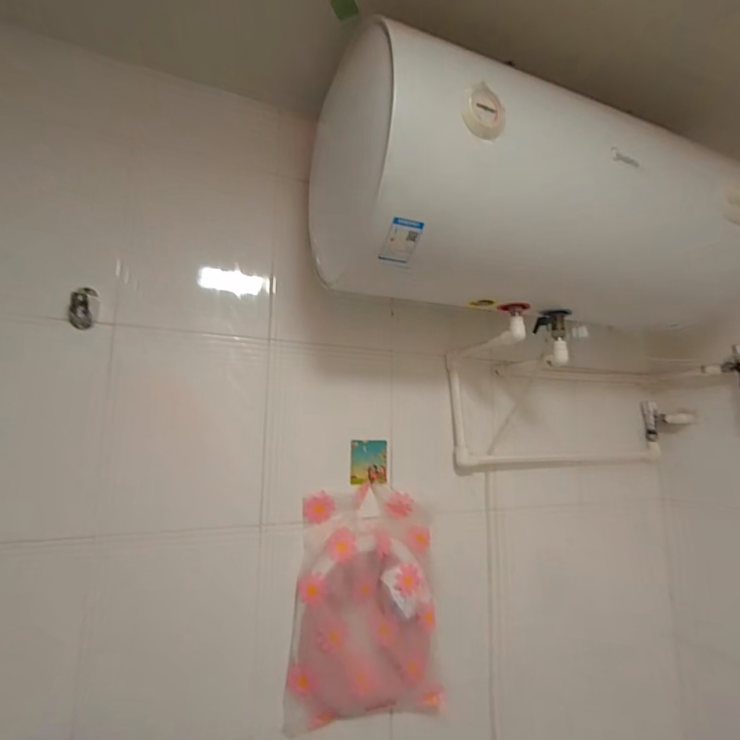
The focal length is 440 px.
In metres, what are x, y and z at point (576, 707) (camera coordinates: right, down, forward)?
(0.461, 0.756, 0.975)

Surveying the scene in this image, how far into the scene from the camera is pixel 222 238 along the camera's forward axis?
1.068 m

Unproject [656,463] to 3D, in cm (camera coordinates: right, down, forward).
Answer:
(75.0, 24.4, 114.2)

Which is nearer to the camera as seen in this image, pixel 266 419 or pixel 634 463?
pixel 266 419

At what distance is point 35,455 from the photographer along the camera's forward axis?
2.240 feet

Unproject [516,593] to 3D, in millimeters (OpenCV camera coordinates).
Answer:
(325, 494, 964)

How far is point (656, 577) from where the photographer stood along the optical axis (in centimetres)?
113.5

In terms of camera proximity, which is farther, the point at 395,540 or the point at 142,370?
the point at 395,540

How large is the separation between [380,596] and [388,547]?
82mm

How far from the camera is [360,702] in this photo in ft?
2.467

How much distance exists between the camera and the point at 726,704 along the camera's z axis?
1.012 metres

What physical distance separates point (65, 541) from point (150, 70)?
88.8 cm

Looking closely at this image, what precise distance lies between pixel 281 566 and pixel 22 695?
390mm

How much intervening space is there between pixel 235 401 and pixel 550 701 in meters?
0.959

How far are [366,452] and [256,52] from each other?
926 millimetres

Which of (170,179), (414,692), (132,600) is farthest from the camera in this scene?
(170,179)

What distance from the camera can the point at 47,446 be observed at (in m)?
0.689

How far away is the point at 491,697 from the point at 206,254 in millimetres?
1157

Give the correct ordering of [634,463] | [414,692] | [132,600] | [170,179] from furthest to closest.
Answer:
[634,463] > [170,179] > [414,692] > [132,600]

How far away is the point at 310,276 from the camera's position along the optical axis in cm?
83.5

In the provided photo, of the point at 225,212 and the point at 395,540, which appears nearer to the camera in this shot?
the point at 395,540

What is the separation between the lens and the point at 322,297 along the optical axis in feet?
2.747

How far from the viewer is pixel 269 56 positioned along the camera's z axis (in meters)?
1.012
